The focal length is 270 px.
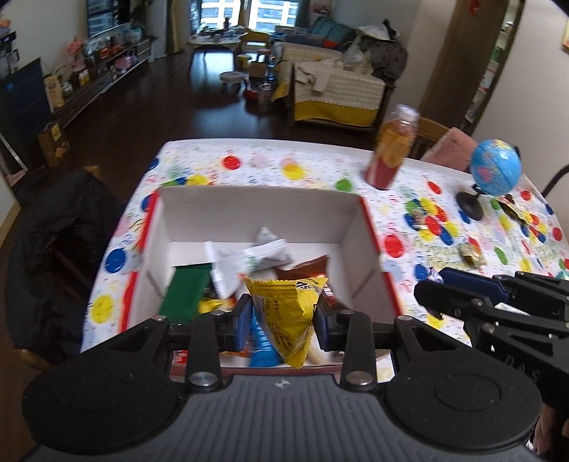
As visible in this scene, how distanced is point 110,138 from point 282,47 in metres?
1.820

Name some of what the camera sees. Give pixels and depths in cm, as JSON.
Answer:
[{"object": "snack box", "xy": [368, 227], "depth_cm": 32.4}, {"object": "yellow packet", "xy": [285, 312], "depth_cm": 12.4}]

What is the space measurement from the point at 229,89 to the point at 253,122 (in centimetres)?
82.6

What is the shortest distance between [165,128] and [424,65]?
2.188m

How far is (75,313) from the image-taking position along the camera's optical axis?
32.7cm

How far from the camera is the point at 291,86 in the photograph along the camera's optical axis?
5.779 ft

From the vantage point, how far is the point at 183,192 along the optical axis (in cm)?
31.9

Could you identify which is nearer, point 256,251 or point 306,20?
point 256,251

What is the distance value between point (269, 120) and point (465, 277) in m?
2.234

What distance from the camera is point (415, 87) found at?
1.779 metres

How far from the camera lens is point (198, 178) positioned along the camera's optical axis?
0.484 m

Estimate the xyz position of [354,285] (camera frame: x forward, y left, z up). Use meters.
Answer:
(0.362, -0.102, -0.067)

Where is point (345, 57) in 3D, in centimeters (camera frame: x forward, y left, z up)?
(185.8, -54.8, 153.7)

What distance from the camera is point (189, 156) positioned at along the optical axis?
52.3 centimetres

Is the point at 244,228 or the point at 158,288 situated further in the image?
the point at 244,228

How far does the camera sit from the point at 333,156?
1.934ft

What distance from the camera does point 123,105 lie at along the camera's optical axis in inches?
83.92

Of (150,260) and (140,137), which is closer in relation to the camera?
(150,260)
